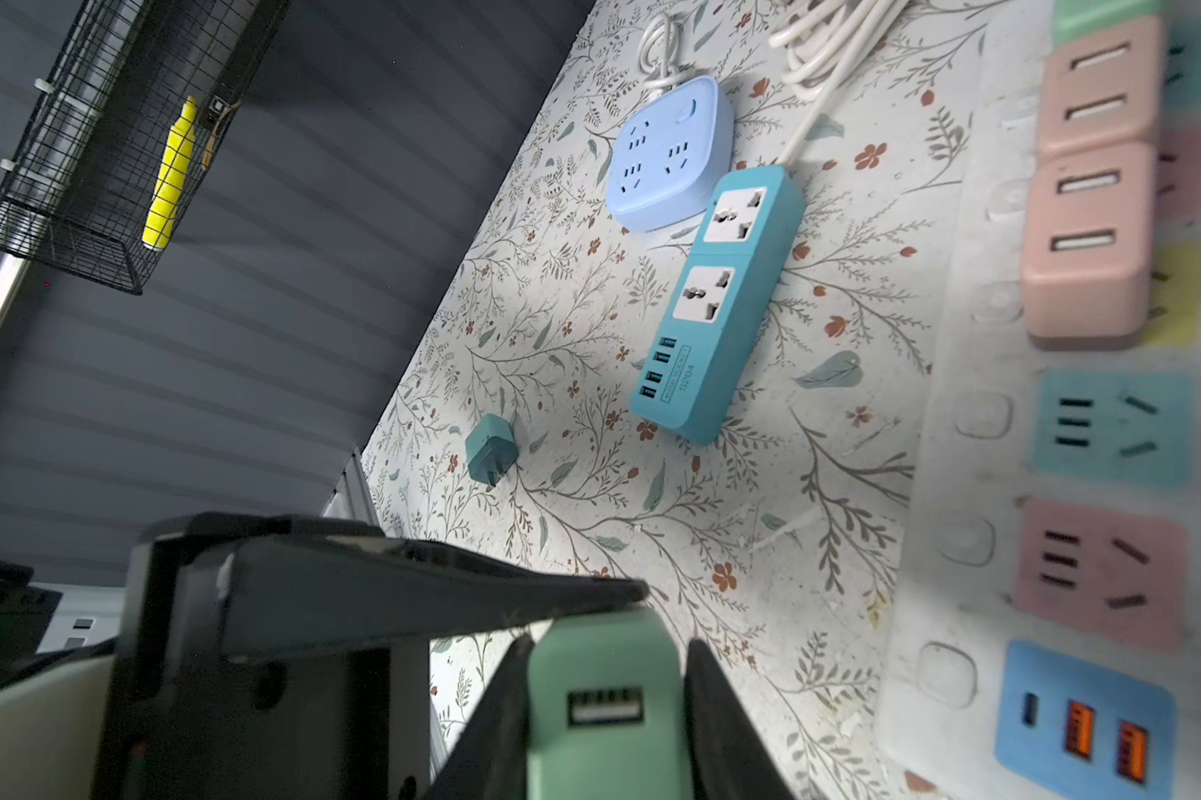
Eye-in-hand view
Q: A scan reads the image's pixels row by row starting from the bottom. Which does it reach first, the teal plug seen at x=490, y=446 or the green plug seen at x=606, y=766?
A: the green plug
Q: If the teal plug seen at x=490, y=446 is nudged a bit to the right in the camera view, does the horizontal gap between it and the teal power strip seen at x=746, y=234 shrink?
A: yes
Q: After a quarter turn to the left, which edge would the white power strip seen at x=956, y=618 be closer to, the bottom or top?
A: top
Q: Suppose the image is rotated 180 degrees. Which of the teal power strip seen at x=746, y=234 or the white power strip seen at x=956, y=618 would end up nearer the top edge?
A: the white power strip
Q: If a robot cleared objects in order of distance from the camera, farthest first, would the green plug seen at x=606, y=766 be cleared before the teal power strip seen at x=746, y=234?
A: no
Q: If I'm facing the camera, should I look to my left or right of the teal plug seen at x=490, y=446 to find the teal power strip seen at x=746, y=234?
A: left
